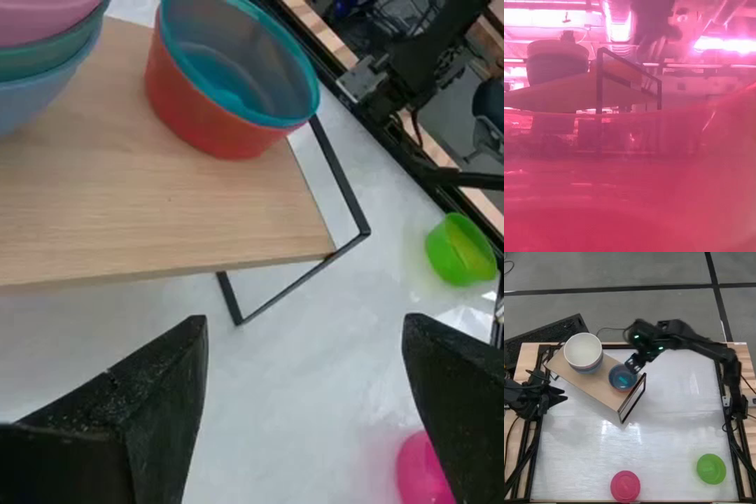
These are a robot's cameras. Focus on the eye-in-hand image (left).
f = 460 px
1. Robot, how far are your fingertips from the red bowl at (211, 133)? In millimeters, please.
Roughly 199 millimeters.
